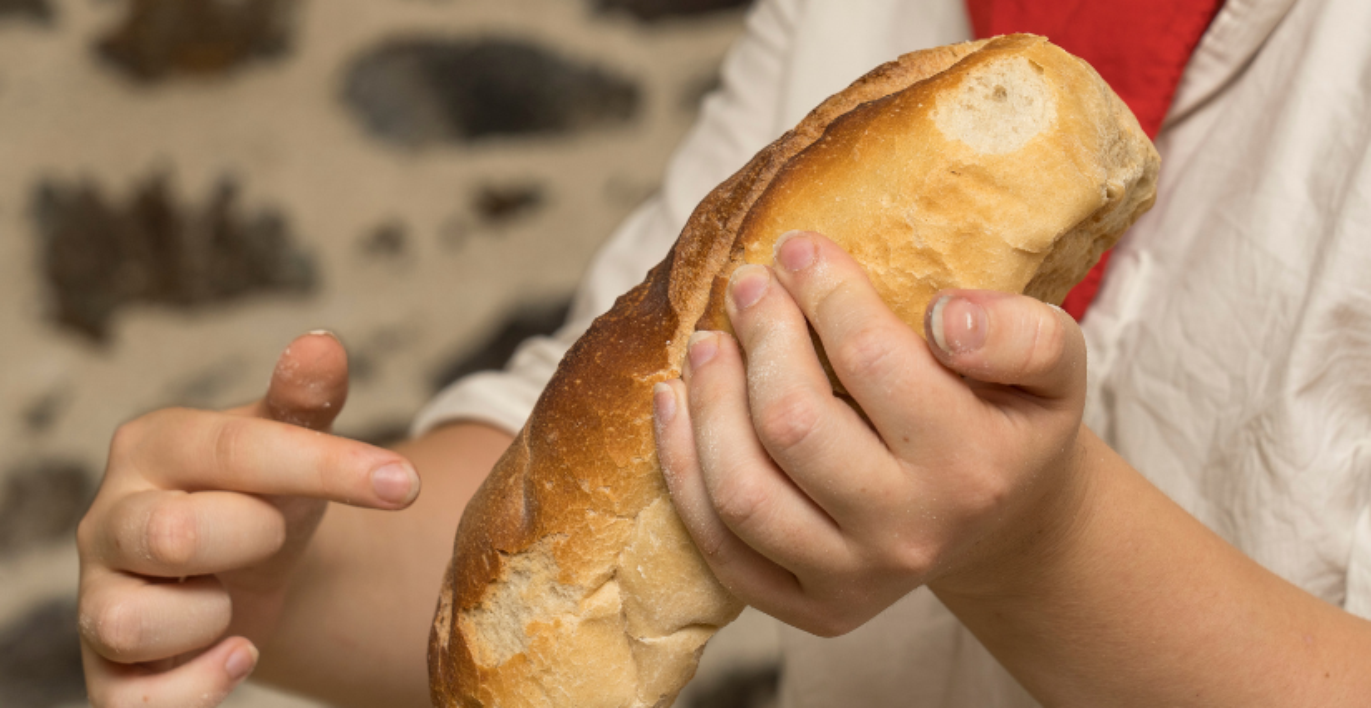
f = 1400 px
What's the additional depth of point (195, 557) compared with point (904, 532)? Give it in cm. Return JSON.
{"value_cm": 9}

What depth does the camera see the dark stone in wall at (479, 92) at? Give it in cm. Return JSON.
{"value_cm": 91}

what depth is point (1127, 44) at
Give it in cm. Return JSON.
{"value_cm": 58}

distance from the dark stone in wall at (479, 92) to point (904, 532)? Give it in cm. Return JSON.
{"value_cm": 59}

